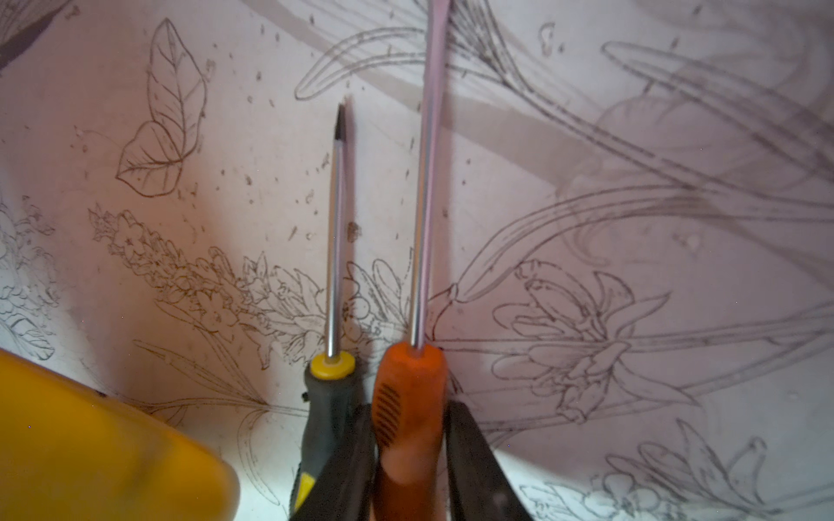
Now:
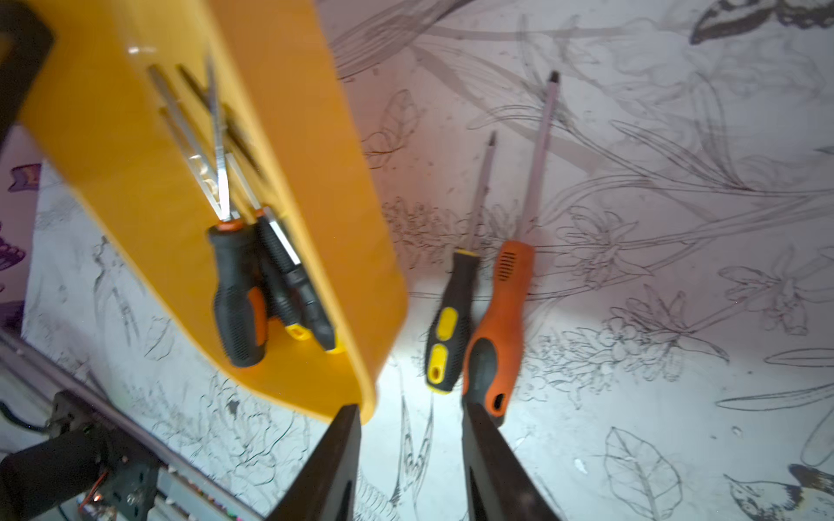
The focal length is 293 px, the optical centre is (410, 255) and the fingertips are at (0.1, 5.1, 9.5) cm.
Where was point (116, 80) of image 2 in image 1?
out of view
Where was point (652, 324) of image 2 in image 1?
[690, 490]
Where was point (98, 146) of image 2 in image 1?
out of view
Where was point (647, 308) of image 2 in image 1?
[680, 463]
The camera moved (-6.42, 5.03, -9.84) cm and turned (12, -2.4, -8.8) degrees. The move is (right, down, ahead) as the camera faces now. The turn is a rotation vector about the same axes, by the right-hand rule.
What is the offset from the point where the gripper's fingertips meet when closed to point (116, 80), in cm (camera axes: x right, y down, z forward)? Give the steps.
In image 1: out of view, so can't triangulate
Depth: about 16.9 cm
Right of the camera: about -17.0 cm
Down from the camera: about -9.5 cm
Offset = (right, down, depth) - fingertips = (-17.0, -9.5, 16.9) - (0.1, 5.1, 9.5) = (-17.1, -14.6, 7.4) cm
Would closing now pinch that exact spot? no
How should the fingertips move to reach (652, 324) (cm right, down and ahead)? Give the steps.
In image 1: (690, 490)
Lens distortion: small
With the camera's turn undone = (690, 490) rotated by (-12, 2.4, 8.8) degrees = (736, 690)
Disparity in y = 690 - 324 = 366 px
Pixels from centre = 690 - 255 = 435 px
Depth = (focal length * move down - pixels from centre * move ahead) / disparity = (293 * 5.03 - 435 * (-9.84)) / 366 = (1473.79 - (-4280.4)) / 366 = 5754.19 / 366 = 15.7 cm
Right of the camera: about 13.0 cm
Down from the camera: about 3.4 cm
Offset = (right, down, depth) - fingertips = (13.0, 3.4, 15.7) - (0.1, 5.1, 9.5) = (12.9, -1.7, 6.2) cm
Would closing now pinch that exact spot? no
